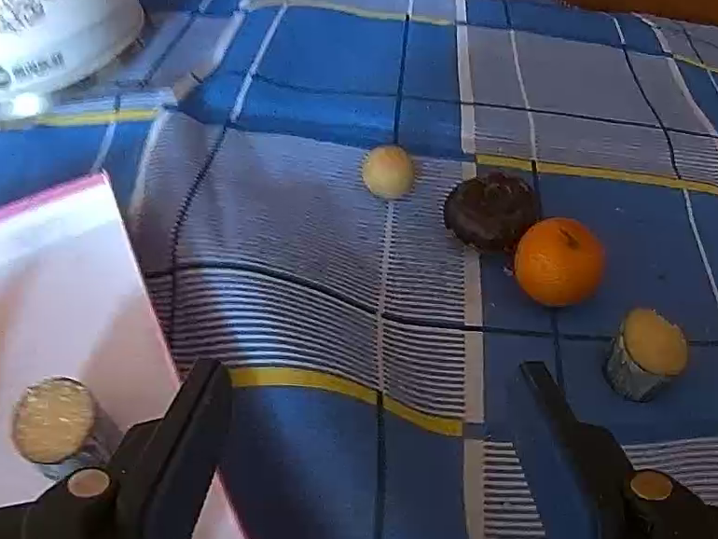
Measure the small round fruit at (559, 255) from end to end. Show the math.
Actual span ≈ 3.7 cm
Endpoints: (559, 218), (559, 306)
Apparent span = 306 - 218 = 88 px
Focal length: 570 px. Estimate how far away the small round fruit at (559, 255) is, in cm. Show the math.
Depth = focal length × actual span / apparent span = 570 × 3.7 / 88 = 24.0 cm
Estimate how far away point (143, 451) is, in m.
0.08
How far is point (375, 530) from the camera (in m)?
0.16
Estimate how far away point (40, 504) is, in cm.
6.6
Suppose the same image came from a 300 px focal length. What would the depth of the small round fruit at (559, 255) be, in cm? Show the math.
Depth = focal length × actual span / apparent span = 300 × 3.7 / 88 = 12.6 cm
